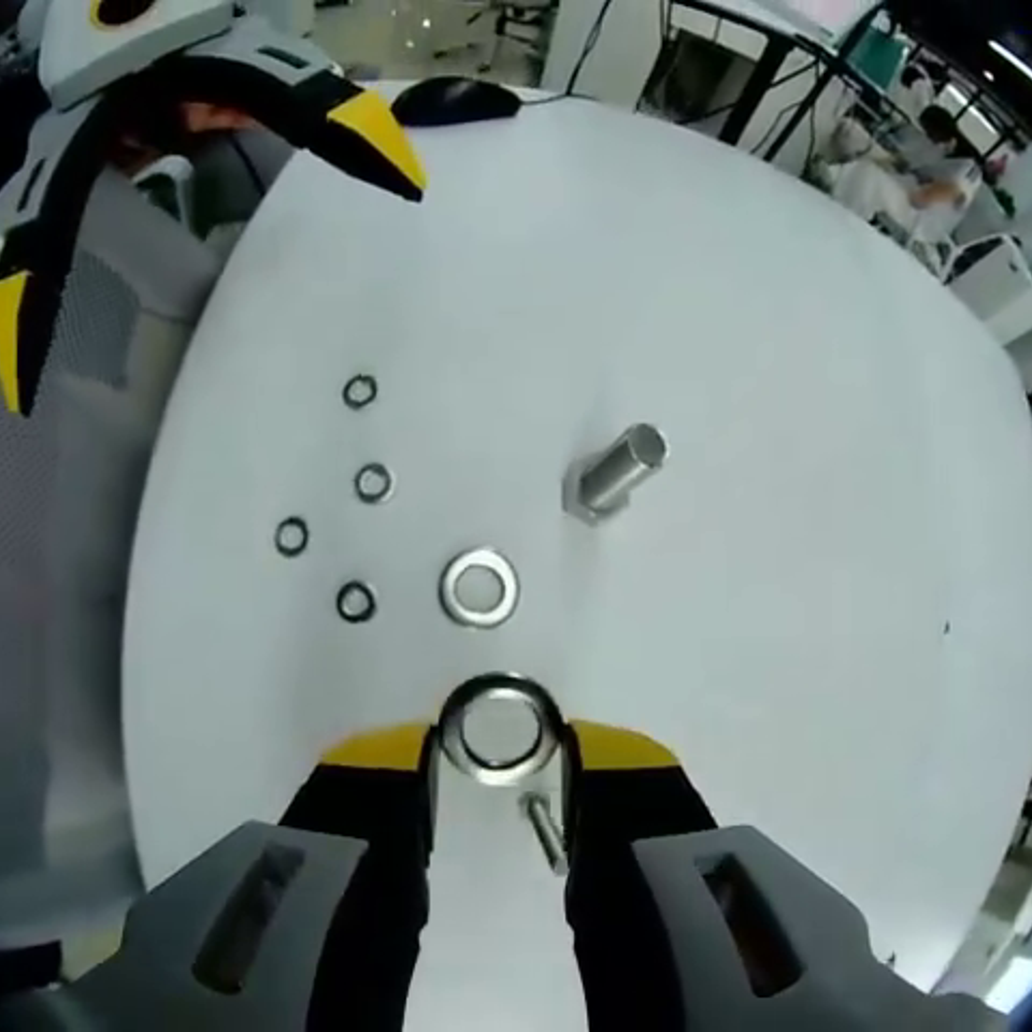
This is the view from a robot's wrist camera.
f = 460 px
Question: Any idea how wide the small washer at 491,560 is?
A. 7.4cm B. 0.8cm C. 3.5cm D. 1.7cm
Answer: C

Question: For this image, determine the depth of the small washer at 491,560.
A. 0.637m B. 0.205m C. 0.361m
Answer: B

